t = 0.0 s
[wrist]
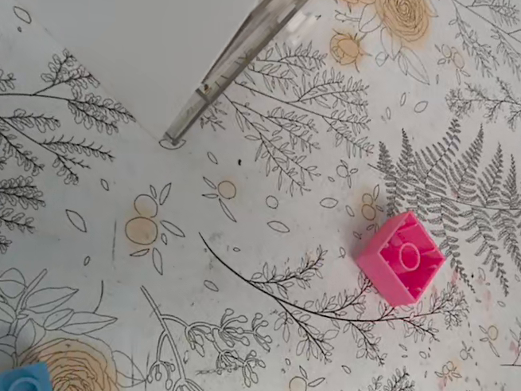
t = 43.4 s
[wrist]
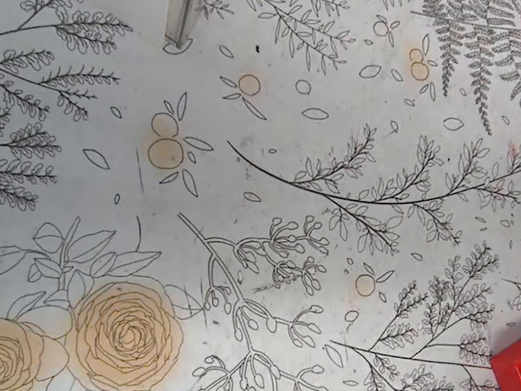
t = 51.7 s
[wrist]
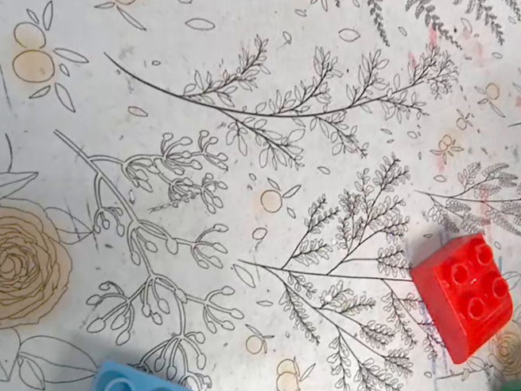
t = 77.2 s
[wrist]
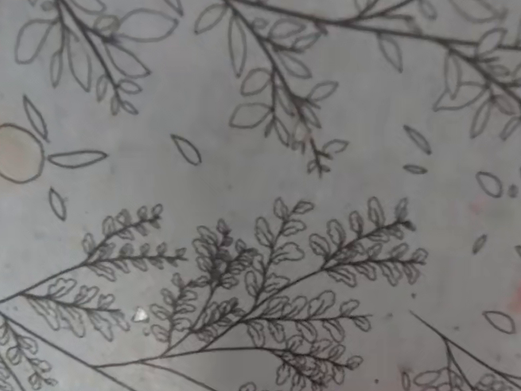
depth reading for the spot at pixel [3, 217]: 3.8 in
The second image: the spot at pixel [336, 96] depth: 9.2 in
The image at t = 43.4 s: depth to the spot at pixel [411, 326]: 8.9 in
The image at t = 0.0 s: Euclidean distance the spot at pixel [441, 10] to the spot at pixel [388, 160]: 4.4 in
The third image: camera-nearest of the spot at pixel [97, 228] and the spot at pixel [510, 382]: the spot at pixel [97, 228]
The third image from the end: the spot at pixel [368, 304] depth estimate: 8.8 in
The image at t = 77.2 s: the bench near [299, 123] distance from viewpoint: 3.5 in
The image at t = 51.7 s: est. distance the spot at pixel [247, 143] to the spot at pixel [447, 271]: 3.8 in
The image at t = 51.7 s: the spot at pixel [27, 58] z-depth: 8.1 in
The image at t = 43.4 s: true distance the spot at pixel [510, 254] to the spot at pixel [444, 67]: 3.4 in
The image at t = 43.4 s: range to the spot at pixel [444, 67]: 9.7 in
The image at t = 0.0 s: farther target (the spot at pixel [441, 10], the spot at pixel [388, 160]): the spot at pixel [441, 10]
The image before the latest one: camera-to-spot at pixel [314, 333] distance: 8.6 in
